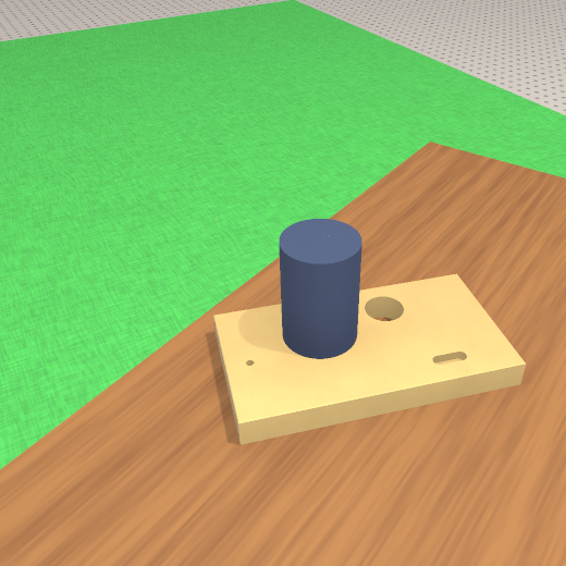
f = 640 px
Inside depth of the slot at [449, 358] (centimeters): 0.6
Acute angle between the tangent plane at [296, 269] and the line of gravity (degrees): 0
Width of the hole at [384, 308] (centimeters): 2.4
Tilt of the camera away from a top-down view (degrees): 53
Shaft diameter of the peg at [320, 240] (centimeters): 4.4
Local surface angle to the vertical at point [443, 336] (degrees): 90
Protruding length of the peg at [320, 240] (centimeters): 6.5
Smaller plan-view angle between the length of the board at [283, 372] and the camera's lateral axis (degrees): 13
